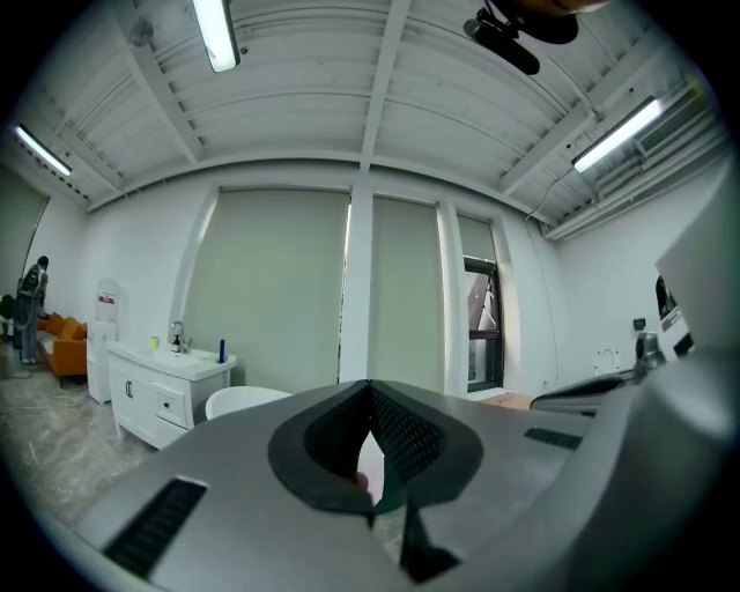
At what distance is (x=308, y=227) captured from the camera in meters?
1.610

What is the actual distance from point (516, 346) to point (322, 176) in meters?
2.835

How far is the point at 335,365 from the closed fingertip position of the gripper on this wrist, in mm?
1433

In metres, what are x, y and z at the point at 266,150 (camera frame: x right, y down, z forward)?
(-1.042, -1.477, 1.303)

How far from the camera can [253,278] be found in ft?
4.677

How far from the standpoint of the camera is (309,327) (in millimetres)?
1432

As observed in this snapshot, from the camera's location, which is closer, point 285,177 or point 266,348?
point 266,348

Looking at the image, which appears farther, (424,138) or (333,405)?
(424,138)

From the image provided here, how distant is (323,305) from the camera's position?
58.61 inches

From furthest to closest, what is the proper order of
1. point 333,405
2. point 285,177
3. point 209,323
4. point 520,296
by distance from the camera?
point 520,296, point 285,177, point 209,323, point 333,405

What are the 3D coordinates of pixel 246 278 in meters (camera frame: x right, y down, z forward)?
(-1.131, -0.173, 1.412)

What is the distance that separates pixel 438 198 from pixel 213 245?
2.530 metres

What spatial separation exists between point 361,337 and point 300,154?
1855 millimetres

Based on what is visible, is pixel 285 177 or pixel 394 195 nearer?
pixel 285 177

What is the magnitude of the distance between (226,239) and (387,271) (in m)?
1.685

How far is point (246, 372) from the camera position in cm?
125.4

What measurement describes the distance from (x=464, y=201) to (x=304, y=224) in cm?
186.4

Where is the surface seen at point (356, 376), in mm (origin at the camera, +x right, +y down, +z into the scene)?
(-101, 616, 1279)

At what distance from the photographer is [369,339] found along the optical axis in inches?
59.25

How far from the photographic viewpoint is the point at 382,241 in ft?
5.641

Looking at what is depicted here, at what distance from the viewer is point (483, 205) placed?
6.114 ft

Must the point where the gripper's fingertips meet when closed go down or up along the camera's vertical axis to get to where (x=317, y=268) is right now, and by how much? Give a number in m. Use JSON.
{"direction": "up", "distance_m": 0.309}

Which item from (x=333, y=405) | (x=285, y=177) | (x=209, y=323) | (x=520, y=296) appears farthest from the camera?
(x=520, y=296)

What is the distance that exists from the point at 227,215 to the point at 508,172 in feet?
10.954

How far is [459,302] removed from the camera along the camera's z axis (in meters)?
1.519

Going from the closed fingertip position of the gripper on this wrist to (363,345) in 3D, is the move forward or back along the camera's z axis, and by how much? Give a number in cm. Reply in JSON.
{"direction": "forward", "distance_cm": 122.8}

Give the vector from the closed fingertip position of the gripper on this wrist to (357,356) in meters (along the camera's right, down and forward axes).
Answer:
(-0.101, 0.412, 1.202)
